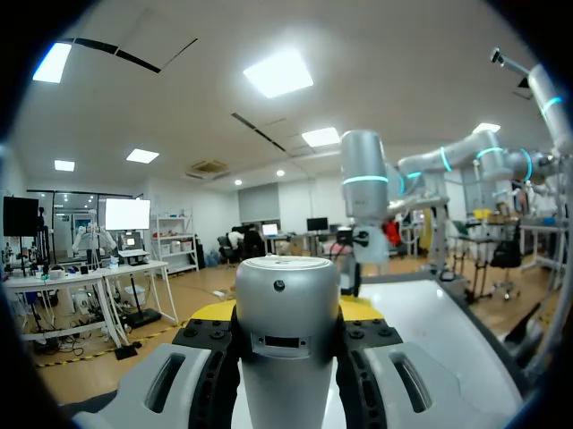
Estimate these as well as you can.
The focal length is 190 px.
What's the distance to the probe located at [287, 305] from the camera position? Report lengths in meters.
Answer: Roughly 0.07 metres.
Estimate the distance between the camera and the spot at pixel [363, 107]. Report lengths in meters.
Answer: Depth: 2.27 metres.
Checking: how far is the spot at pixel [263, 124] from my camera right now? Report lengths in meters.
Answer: That's 2.69 metres.
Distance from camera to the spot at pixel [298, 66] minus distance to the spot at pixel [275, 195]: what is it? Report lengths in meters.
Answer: About -4.07 metres.
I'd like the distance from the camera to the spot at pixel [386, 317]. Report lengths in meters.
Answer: It's roughly 0.42 metres from the lens.
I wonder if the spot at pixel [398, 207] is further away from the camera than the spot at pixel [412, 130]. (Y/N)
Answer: N
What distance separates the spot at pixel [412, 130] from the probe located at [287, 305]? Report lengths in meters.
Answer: About 3.93 metres.
